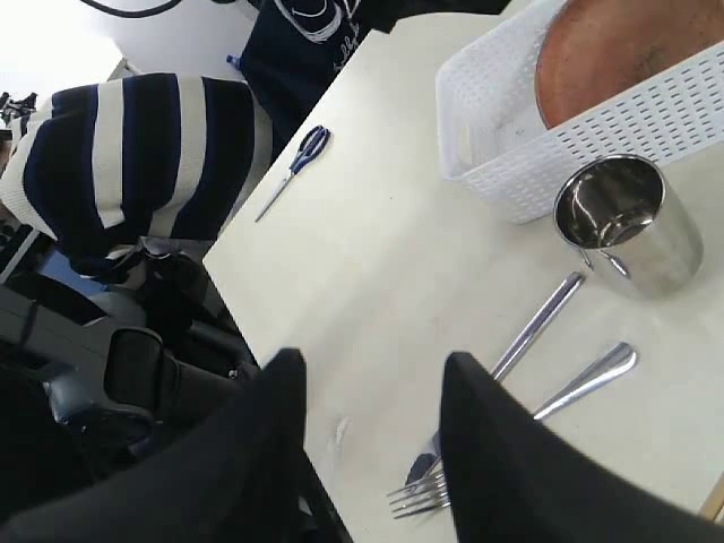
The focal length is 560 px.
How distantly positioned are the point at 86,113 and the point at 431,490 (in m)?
1.065

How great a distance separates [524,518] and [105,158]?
1.244m

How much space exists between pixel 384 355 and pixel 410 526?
0.482 ft

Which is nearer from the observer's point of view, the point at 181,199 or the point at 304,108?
the point at 304,108

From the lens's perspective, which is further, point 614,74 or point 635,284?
point 614,74

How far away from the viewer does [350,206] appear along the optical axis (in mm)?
676

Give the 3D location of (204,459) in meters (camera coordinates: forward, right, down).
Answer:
(0.072, -0.020, 0.027)

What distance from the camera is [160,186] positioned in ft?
3.898

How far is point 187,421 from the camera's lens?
1.748 ft

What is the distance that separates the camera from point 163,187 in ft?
3.907

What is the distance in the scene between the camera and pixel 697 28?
39.7 cm

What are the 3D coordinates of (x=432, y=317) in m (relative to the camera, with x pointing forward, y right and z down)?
(0.498, 0.064, 0.061)

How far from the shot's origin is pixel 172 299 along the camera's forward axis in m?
1.460

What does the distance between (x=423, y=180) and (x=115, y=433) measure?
0.384 m

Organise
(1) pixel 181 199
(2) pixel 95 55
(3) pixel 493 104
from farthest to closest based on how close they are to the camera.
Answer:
(2) pixel 95 55
(1) pixel 181 199
(3) pixel 493 104

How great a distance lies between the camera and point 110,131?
115.0cm

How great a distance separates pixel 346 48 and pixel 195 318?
0.813m

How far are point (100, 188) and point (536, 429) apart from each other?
1257 mm

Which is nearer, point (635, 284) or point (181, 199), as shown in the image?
point (635, 284)

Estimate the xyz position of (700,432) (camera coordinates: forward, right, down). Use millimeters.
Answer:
(320, 193, 104)

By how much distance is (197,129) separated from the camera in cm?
115.9

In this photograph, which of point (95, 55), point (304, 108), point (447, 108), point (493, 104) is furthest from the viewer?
point (95, 55)

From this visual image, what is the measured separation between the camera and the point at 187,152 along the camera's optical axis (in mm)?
1160
